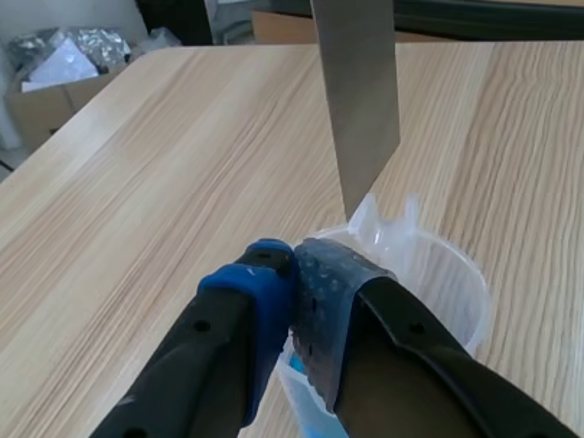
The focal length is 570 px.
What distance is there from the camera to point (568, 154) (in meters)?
0.427

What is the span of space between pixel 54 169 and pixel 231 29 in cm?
209.9

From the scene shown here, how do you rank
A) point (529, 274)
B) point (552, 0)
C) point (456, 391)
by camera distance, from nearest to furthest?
point (456, 391) → point (529, 274) → point (552, 0)

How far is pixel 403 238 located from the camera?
26.0 cm

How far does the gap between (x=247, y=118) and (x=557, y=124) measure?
0.258 m

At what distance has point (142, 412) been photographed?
7.0 cm

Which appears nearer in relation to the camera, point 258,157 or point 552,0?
point 258,157

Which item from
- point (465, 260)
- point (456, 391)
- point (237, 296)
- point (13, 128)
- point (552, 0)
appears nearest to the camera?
point (456, 391)

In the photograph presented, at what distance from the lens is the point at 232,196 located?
448 mm

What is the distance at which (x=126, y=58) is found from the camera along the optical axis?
2.150 m

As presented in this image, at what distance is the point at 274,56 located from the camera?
0.636 metres

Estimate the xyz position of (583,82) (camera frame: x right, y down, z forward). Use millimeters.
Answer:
(238, -111, 499)

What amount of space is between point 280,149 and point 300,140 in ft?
0.064

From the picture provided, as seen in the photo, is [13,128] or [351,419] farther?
[13,128]

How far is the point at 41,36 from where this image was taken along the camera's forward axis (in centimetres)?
218.1

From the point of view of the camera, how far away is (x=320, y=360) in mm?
118

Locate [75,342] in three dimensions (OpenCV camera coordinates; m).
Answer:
(-0.140, 0.080, 0.352)

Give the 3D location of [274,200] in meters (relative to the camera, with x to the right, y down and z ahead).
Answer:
(-0.014, -0.013, 0.437)

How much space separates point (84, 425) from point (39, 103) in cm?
197.3

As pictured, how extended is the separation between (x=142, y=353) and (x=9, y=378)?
88 millimetres

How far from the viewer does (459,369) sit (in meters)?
0.081

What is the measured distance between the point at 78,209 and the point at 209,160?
0.392ft

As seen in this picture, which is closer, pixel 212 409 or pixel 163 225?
pixel 212 409
